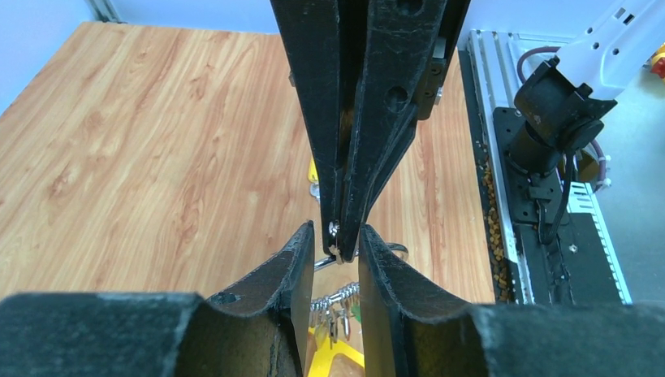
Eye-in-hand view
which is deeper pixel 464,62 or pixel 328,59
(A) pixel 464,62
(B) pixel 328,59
A
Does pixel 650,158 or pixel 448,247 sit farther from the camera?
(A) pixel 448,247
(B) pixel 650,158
B
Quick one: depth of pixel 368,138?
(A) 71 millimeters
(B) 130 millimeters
B
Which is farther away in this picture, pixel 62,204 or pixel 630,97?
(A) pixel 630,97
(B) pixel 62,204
A
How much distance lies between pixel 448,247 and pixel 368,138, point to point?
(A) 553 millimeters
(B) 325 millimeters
B
